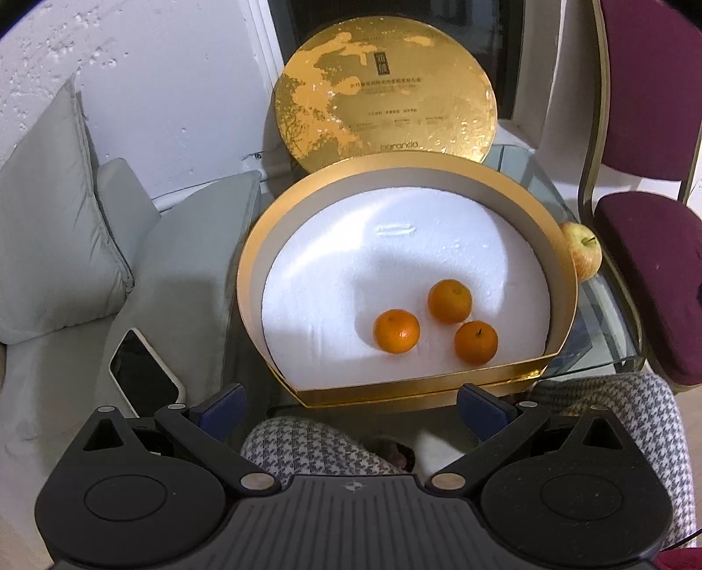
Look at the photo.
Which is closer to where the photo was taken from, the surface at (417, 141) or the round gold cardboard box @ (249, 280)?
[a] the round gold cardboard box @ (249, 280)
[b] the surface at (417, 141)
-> [a] the round gold cardboard box @ (249, 280)
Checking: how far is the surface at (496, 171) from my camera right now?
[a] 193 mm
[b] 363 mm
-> [b] 363 mm
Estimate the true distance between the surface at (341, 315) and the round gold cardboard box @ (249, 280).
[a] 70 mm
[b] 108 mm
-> [b] 108 mm
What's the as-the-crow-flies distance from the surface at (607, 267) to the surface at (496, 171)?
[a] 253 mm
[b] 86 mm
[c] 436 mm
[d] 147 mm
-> [a] 253 mm
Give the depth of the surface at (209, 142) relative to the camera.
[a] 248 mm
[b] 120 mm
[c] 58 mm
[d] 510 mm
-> [d] 510 mm
